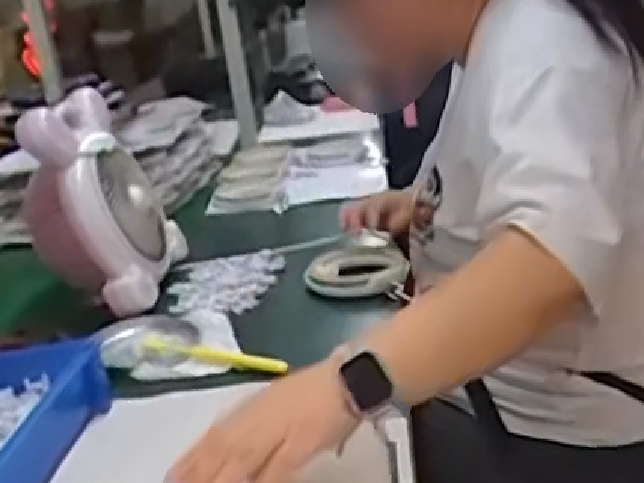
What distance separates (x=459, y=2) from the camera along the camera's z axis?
0.848 m

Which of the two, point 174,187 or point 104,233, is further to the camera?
point 174,187

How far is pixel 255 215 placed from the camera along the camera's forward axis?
1.446m

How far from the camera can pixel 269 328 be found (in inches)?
42.81

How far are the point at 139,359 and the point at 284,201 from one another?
600 millimetres

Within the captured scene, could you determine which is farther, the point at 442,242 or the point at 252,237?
the point at 252,237

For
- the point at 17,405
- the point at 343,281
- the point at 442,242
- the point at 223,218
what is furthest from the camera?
the point at 223,218

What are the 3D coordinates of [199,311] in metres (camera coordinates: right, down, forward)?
(-0.146, 0.084, 1.019)

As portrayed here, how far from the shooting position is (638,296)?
93.2 cm

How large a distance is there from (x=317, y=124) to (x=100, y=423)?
133.4 centimetres

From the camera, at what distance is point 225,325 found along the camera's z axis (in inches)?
38.03

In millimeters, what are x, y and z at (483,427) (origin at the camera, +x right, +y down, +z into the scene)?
(186, 215, 978)

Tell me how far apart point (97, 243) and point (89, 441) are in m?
0.270

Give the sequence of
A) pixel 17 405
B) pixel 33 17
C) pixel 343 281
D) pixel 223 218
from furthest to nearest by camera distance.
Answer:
pixel 33 17 > pixel 223 218 > pixel 343 281 > pixel 17 405

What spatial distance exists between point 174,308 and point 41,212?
0.196 metres

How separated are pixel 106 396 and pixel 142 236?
28.5 centimetres

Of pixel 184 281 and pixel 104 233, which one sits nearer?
pixel 104 233

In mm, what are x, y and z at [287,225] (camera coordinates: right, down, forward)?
(-59, -27, 1446)

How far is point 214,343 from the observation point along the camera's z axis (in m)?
0.953

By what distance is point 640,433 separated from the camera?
96.3 centimetres

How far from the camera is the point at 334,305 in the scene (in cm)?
105.4

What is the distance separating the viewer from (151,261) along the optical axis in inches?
42.45

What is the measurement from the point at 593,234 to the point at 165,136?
1.030 meters
